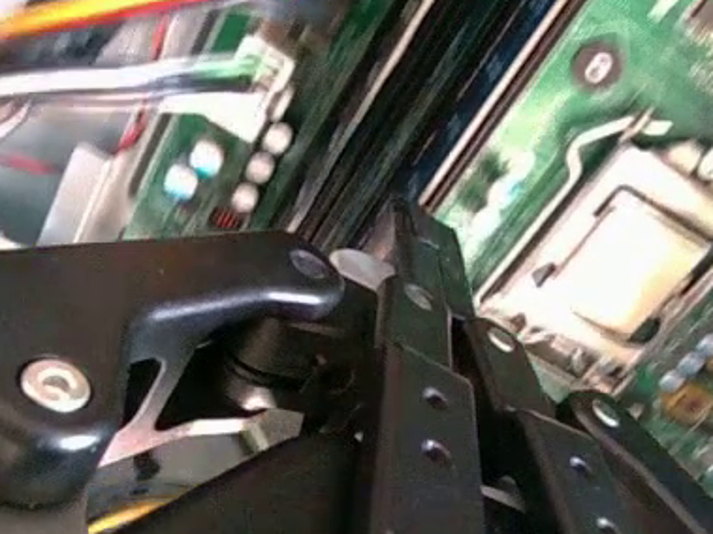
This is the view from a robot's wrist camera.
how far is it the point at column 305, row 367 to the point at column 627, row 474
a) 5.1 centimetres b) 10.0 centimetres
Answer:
a
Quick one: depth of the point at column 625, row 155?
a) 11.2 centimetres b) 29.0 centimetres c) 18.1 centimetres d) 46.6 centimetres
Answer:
c
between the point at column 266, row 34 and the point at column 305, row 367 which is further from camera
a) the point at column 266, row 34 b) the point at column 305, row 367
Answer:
a
